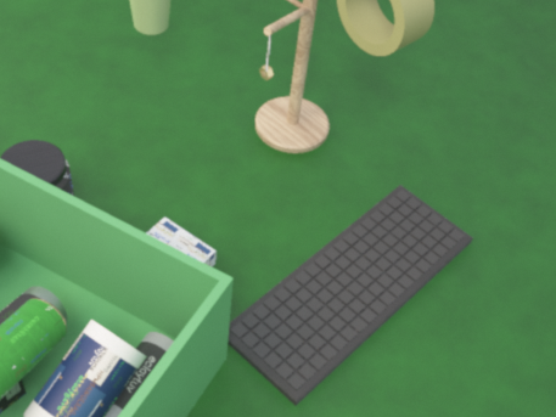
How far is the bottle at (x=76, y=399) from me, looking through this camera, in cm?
79 centimetres

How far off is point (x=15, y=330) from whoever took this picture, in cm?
78 centimetres

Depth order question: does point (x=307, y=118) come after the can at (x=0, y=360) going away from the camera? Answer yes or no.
yes

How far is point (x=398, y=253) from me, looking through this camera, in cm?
107 centimetres

